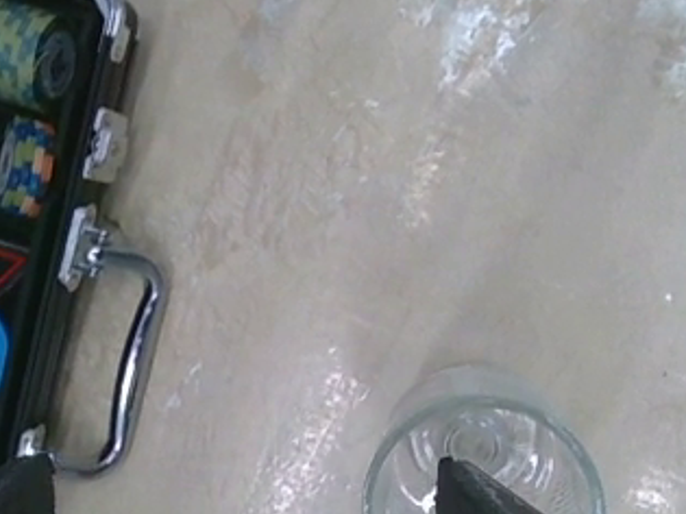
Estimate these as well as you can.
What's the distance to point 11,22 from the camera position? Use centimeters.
About 32.6cm
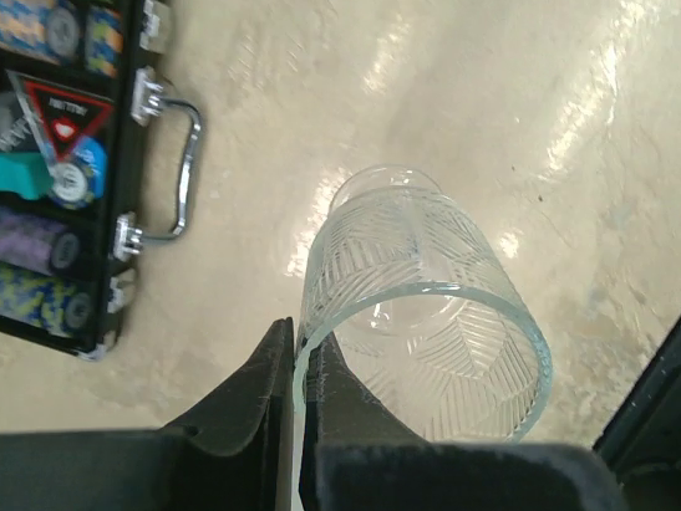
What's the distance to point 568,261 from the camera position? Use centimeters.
About 32.6cm
